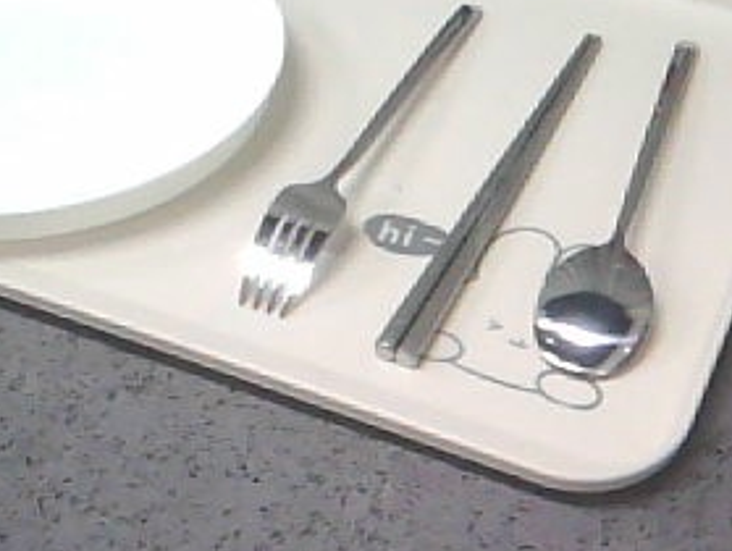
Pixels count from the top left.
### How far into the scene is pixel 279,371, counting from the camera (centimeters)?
39.9

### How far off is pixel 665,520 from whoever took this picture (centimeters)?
35.7

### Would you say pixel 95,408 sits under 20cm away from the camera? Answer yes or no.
No.

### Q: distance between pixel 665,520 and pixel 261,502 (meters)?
0.115

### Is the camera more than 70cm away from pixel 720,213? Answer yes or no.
No.

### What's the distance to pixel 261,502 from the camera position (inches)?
14.4

